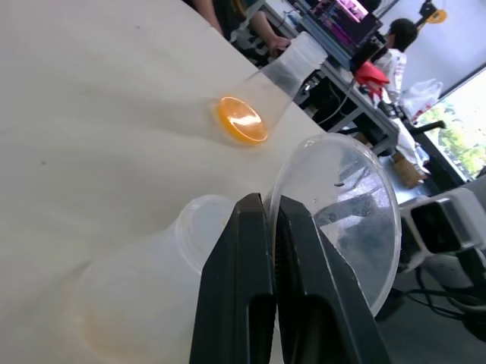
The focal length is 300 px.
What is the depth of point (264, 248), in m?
0.07
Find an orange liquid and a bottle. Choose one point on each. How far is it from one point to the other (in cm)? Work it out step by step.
Orange liquid: pixel (241, 121), depth ~ 45.7 cm
Bottle: pixel (250, 110), depth ~ 47.4 cm
Gap in the image plane ~ 2.6 cm
Depth gap = 47.4 - 45.7 = 1.7 cm
Distance = sqrt(gap in the image plane**2 + depth gap**2) = sqrt(2.6**2 + 1.7**2) = 3.1 cm
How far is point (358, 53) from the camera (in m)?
1.32
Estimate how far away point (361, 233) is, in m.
0.14
